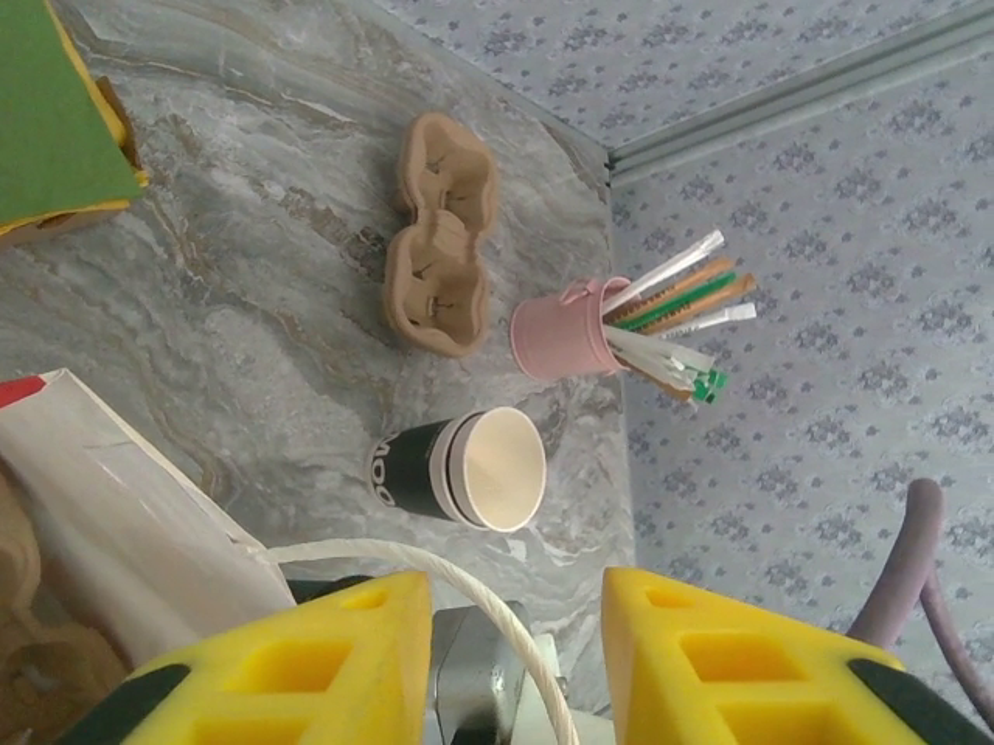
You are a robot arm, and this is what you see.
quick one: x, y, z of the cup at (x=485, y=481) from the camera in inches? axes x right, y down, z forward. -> (-0.6, 3.4, 19.3)
